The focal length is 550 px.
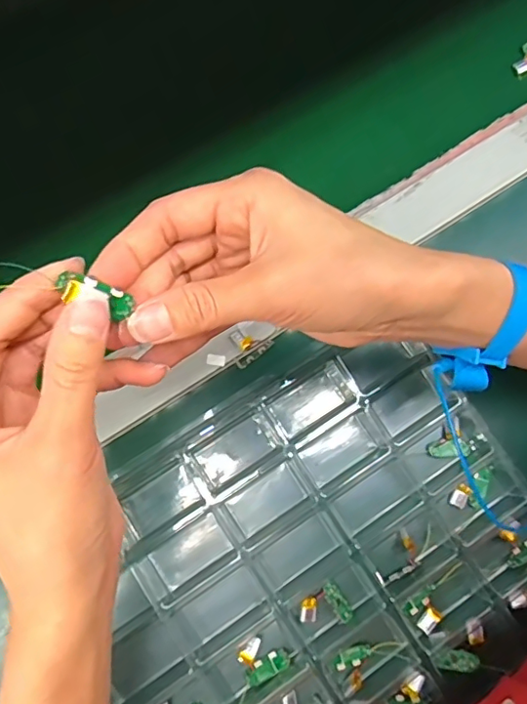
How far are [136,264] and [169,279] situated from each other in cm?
1.9

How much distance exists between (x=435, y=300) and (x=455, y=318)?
2.3 centimetres

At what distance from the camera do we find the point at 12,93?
0.49 metres

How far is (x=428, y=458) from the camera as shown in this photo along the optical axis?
0.37 meters

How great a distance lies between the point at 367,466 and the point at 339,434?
29 mm

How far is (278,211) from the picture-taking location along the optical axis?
0.22m

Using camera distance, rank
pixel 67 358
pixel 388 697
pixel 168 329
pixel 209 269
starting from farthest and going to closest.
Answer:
1. pixel 388 697
2. pixel 209 269
3. pixel 168 329
4. pixel 67 358

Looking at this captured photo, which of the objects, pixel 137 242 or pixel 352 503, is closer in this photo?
pixel 137 242

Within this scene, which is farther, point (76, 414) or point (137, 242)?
point (137, 242)

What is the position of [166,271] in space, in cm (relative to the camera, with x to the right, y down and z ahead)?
(-4.1, -3.4, 23.7)

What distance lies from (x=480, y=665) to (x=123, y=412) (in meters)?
0.28

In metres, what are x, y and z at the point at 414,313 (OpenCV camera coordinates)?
(0.063, -0.016, 0.228)

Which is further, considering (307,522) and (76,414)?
(307,522)

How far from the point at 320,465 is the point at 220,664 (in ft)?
0.45

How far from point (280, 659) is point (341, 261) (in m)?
0.26

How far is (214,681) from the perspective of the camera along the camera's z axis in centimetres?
33.8

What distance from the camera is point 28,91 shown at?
496 millimetres

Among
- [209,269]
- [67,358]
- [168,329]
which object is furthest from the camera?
[209,269]

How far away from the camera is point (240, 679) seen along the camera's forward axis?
13.56 inches

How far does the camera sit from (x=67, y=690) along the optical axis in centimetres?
22.4

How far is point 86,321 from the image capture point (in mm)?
202

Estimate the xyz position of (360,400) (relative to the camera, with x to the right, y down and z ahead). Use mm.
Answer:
(63, 32, 356)

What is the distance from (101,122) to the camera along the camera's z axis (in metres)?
0.51
